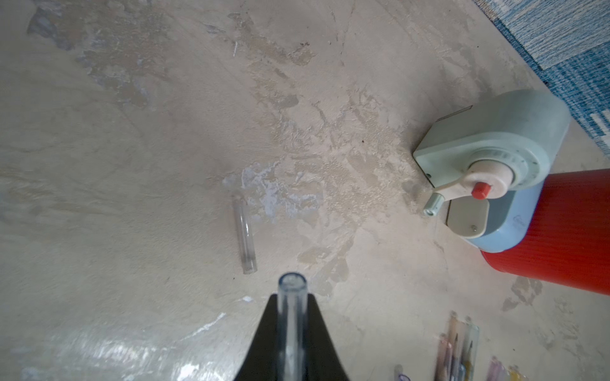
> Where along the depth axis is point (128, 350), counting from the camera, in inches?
About 4.9in.
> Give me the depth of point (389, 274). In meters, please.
About 0.194m.
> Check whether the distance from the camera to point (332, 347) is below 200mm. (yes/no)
Yes.
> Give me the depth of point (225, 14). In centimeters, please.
About 16.5cm.
